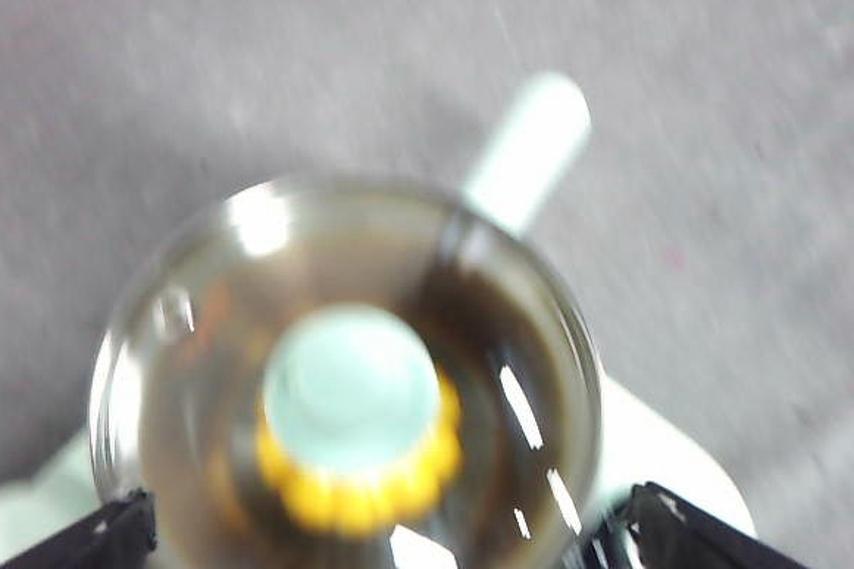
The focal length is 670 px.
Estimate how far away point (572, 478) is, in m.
0.205
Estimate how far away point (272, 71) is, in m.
0.402
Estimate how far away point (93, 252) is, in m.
0.369
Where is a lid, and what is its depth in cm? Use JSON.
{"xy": [346, 385], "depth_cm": 16.7}
